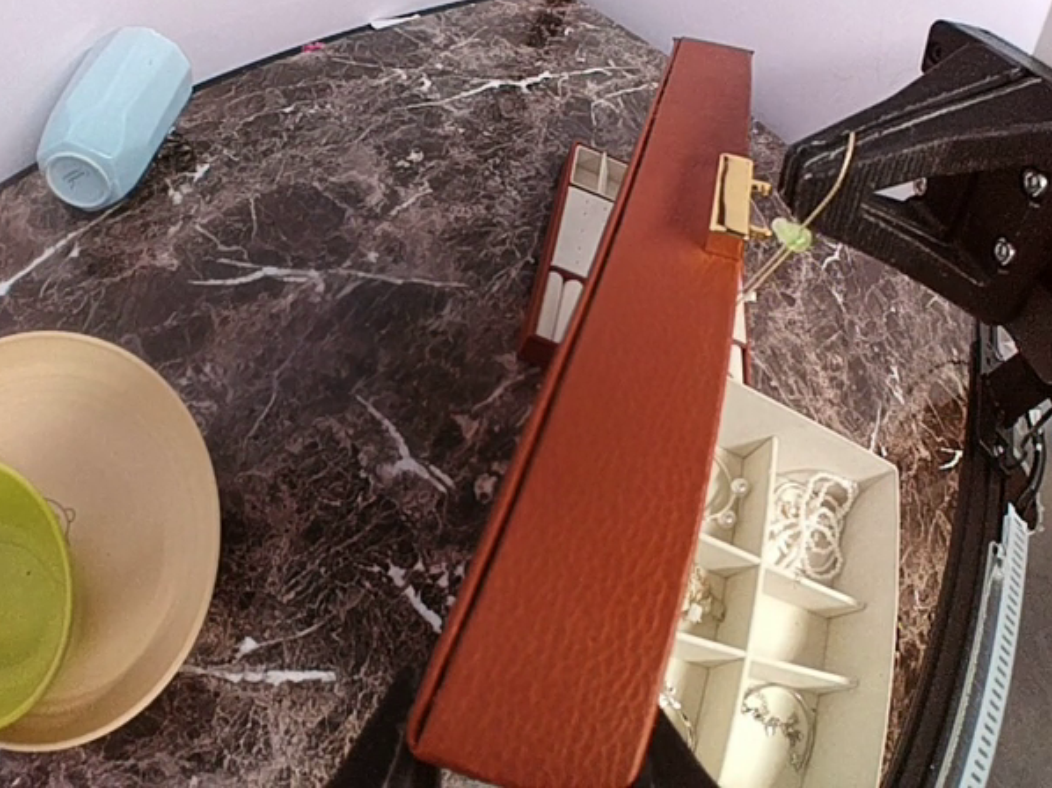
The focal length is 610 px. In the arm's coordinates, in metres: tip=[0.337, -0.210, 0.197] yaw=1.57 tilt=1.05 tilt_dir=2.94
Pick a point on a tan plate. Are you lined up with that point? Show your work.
Tan plate: pixel (67, 408)
Where the gripper would land if it went straight down: (518, 688)
Offset right in the picture ≈ -0.176 m
Offset up in the picture ≈ 0.118 m
Picture right, in the arm's axes = (cos(yaw), sin(yaw)) = (cos(1.57), sin(1.57)) = (0.001, 1.000)
Picture up, in the arm's axes = (-sin(yaw), cos(yaw)) = (-1.000, 0.001)
Move = offset right × picture right + offset up × picture up = -0.176 × (0.001, 1.000) + 0.118 × (-1.000, 0.001) = (-0.118, -0.176) m
Goal = tip + move = (0.337, -0.210) + (-0.118, -0.176) = (0.219, -0.386) m
Distance to move = √((-0.118)² + (-0.176)²) = 0.212 m
Lined up (within 0.02 m)? 0.212 ≥ 0.02, so no
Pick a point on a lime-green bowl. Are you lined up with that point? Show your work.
Lime-green bowl: pixel (13, 558)
Where the gripper would land if it went straight down: (518, 688)
Offset right in the picture ≈ -0.179 m
Offset up in the picture ≈ 0.037 m
Picture right, in the arm's axes = (cos(yaw), sin(yaw)) = (cos(1.57), sin(1.57)) = (0.001, 1.000)
Picture up, in the arm's axes = (-sin(yaw), cos(yaw)) = (-1.000, 0.001)
Move = offset right × picture right + offset up × picture up = -0.179 × (0.001, 1.000) + 0.037 × (-1.000, 0.001) = (-0.037, -0.179) m
Goal = tip + move = (0.337, -0.210) + (-0.037, -0.179) = (0.300, -0.389) m
Distance to move = √((-0.037)² + (-0.179)²) = 0.183 m
Lined up (within 0.02 m)? 0.183 ≥ 0.02, so no
